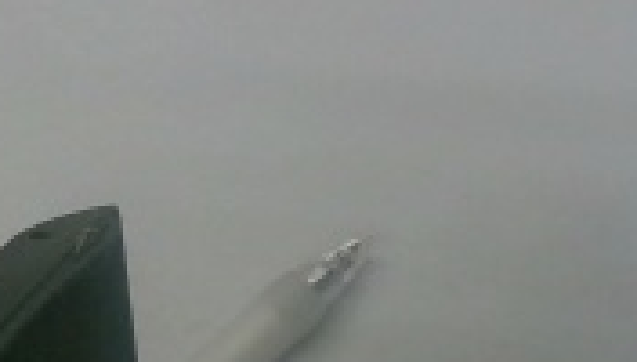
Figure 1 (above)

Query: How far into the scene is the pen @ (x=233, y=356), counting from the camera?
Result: Approximately 15.0 centimeters.
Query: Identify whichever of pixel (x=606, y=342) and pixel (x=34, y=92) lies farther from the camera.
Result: Pixel (x=34, y=92) is the farther one.
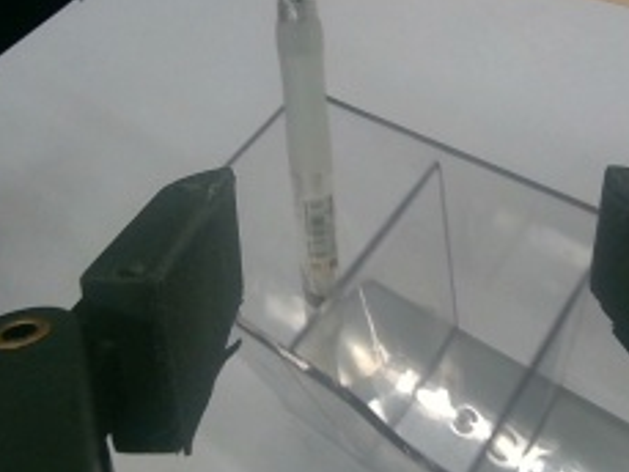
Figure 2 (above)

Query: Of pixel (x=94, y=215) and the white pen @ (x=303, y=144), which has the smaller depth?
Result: The white pen @ (x=303, y=144).
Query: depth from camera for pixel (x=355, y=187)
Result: Roughly 17.9 centimeters.
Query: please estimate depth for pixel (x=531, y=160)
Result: Approximately 25.4 centimeters.
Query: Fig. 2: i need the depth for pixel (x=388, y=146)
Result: 15.0 centimeters.
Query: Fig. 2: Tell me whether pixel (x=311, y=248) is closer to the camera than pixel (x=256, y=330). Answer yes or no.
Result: no
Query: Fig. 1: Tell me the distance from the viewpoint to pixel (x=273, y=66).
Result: About 19.1 centimeters.
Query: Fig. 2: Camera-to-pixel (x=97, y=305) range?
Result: Estimated at 7.2 centimeters.
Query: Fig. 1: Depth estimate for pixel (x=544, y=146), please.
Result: Depth: 17.2 centimeters.
